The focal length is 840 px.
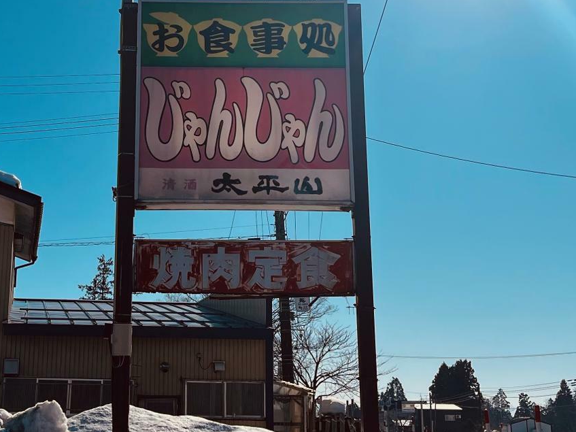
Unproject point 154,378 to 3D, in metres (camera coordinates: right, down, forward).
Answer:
(-3.24, 3.89, 20.34)

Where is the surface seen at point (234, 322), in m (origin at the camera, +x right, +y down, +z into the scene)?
(-1.43, 2.75, 22.15)

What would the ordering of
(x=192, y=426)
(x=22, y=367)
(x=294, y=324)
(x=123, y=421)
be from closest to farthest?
(x=123, y=421) → (x=192, y=426) → (x=22, y=367) → (x=294, y=324)

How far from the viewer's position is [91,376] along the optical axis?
771 inches

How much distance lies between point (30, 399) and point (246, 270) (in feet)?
35.5

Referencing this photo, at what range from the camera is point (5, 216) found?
1899 cm

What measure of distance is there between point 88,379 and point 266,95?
37.1 feet

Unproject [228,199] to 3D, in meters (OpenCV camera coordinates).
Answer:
(-0.74, -0.21, 10.33)

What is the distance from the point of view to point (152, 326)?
66.9 feet

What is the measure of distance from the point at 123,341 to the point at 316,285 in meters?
2.36

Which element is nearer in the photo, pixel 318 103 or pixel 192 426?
pixel 318 103

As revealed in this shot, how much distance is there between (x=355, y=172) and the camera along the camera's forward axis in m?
10.5

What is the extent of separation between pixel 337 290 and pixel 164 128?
289cm

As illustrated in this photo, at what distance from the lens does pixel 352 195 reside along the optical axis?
34.2ft

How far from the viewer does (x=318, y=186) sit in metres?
10.5

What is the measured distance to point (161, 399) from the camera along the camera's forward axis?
20308mm

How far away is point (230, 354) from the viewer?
20922 mm

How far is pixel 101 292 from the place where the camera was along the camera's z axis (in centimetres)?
6230

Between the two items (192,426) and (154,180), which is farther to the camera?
(192,426)

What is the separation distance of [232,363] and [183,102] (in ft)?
38.1

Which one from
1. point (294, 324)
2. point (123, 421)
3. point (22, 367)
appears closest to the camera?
point (123, 421)

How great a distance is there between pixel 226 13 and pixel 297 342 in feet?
152
